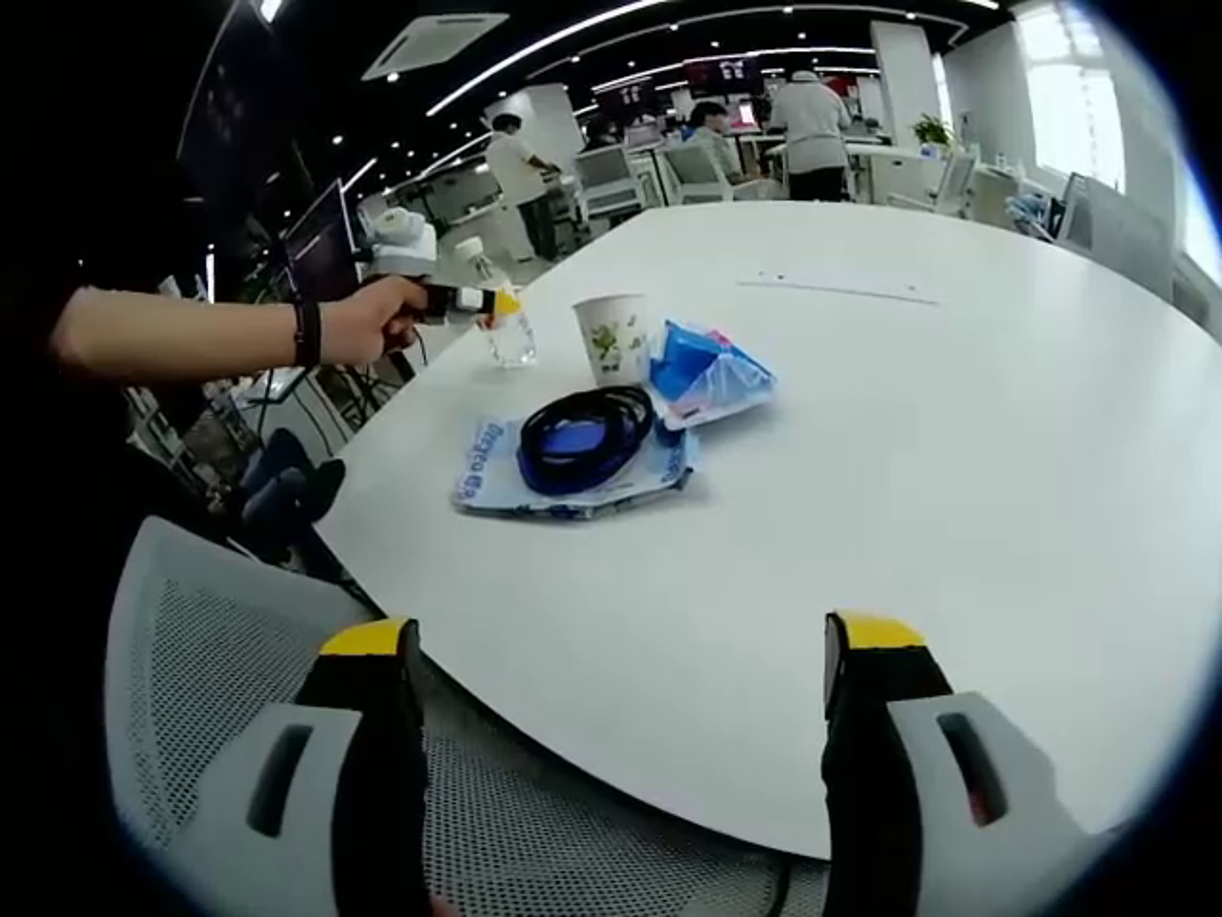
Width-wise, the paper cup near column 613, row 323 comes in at 0.057 m.
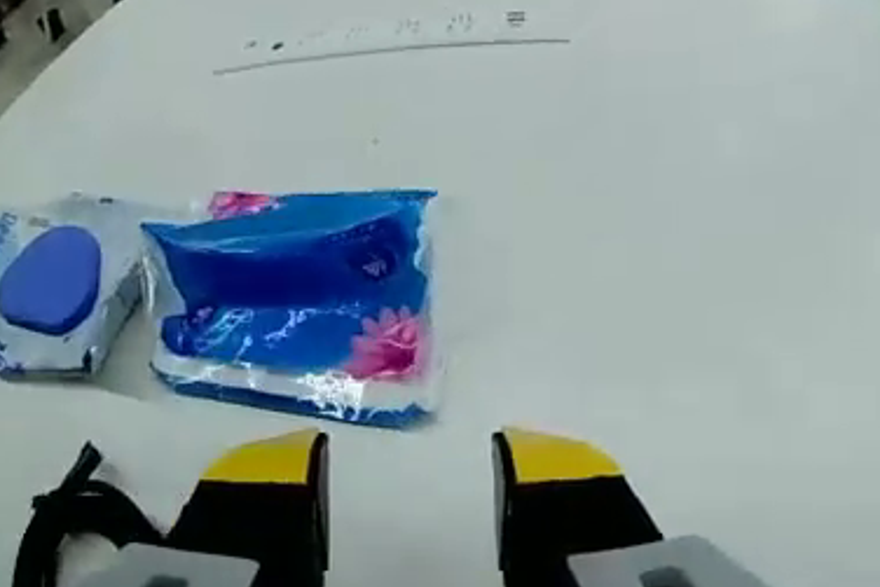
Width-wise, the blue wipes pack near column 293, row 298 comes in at 0.083 m.
